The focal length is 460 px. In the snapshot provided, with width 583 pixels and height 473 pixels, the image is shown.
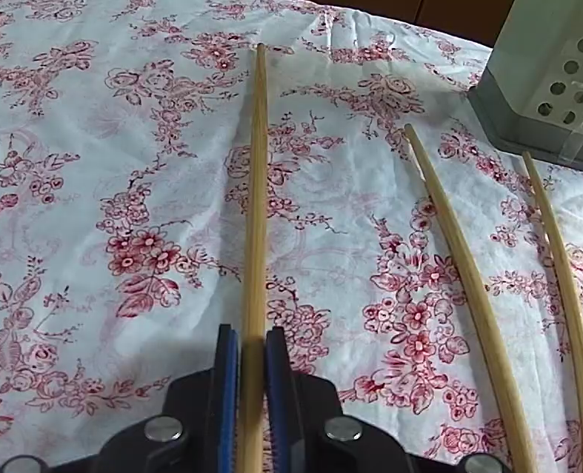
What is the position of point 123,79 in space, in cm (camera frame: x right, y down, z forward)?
(-8.0, -7.6, 19.9)

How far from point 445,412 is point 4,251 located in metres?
0.151

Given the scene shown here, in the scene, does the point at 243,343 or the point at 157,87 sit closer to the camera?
the point at 243,343

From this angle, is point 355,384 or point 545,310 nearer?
point 355,384

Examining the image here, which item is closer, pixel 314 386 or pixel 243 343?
pixel 314 386

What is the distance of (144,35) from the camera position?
22.8 centimetres

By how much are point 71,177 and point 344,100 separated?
0.135 metres

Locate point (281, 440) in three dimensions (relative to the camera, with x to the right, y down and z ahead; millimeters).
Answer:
(-1, 39, 80)

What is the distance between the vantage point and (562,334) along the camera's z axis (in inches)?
6.10

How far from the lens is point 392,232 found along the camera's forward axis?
170 mm

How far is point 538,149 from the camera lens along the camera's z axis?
0.226 meters

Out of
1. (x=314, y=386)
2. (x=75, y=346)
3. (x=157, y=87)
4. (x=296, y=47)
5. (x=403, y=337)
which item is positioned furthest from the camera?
(x=296, y=47)

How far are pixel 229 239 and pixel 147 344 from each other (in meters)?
0.047

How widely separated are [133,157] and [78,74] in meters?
0.071

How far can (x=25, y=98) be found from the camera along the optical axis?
179 mm

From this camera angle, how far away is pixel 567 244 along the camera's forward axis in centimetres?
18.9

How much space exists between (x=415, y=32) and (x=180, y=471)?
313 millimetres

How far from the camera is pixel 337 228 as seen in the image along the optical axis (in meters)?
0.165

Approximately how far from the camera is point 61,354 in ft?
0.376

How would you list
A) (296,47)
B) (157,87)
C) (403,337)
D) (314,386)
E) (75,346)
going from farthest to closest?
(296,47), (157,87), (403,337), (75,346), (314,386)

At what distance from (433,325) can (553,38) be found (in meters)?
0.147

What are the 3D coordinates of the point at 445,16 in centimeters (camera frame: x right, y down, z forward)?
(50.1, -68.9, 126.6)

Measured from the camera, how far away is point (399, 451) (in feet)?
0.239
